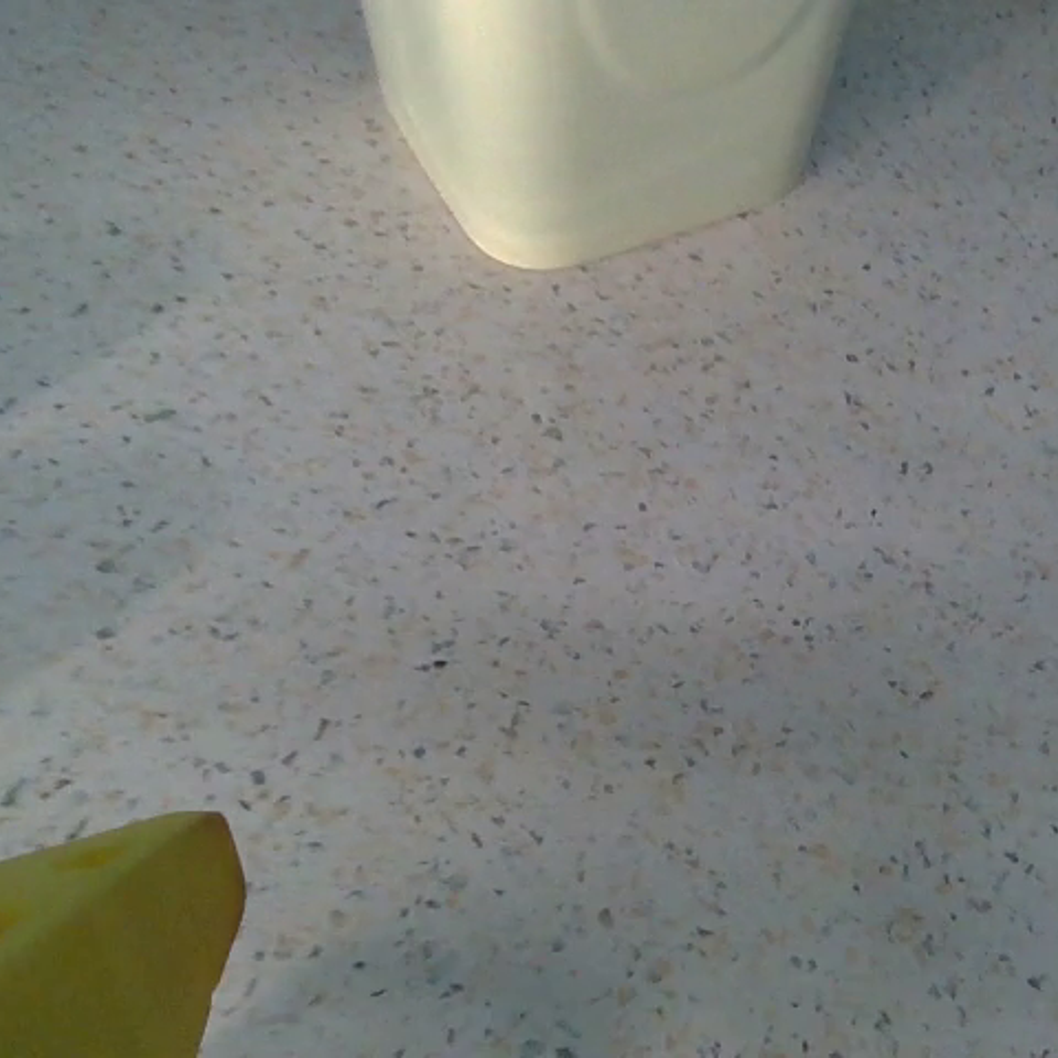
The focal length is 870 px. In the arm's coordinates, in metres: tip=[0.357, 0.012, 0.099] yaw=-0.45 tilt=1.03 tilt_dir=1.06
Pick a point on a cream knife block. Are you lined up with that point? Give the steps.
Cream knife block: pixel (611, 113)
Where the gripper would land, going straight down: (623, 957)
Offset right in the picture ≈ -0.009 m
Offset up in the picture ≈ 0.189 m
Picture right, in the arm's axes = (cos(yaw), sin(yaw)) = (cos(-0.45), sin(-0.45)) = (0.900, -0.435)
Picture up, in the arm's axes = (-sin(yaw), cos(yaw)) = (0.435, 0.900)
Move = offset right × picture right + offset up × picture up = -0.009 × (0.900, -0.435) + 0.189 × (0.435, 0.900) = (0.074, 0.174) m
New position = tip + move = (0.357, 0.012) + (0.074, 0.174) = (0.431, 0.186) m
Length of the move = √(0.074² + 0.174²) = 0.189 m
Lined up (within 0.02 m)? 0.189 ≥ 0.02, so no
